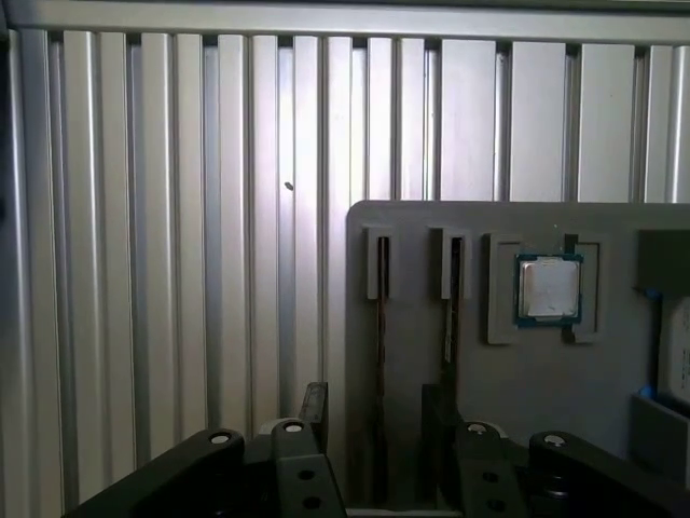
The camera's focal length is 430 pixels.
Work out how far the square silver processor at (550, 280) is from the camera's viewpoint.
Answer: 22.2 centimetres.
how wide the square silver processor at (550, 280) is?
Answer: 3.2 centimetres.
